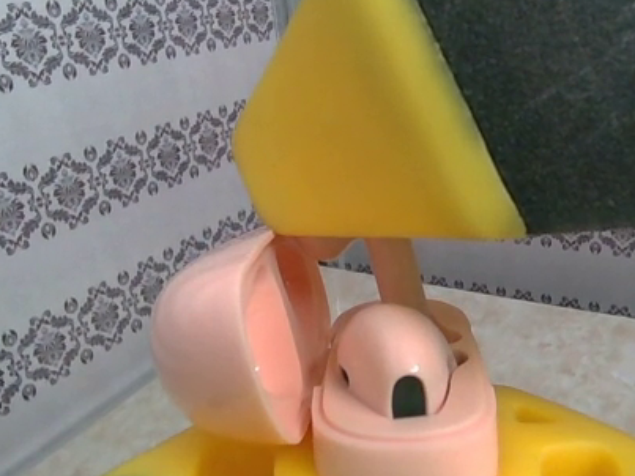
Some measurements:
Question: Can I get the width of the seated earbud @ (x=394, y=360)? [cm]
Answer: 1.4

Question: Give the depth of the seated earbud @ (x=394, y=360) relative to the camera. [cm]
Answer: 6.5

